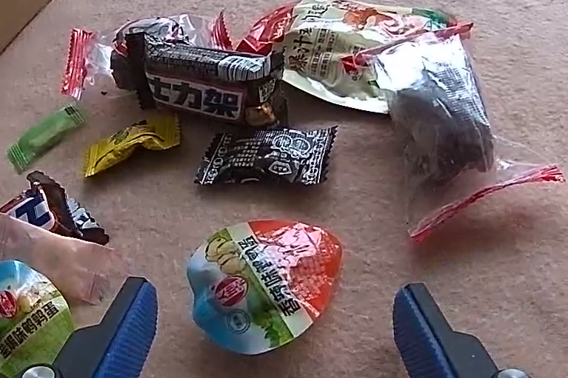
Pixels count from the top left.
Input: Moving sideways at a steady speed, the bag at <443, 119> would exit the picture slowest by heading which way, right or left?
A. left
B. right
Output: A
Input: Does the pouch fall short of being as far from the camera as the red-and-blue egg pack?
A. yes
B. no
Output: B
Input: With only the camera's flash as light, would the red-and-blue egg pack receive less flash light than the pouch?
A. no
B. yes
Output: A
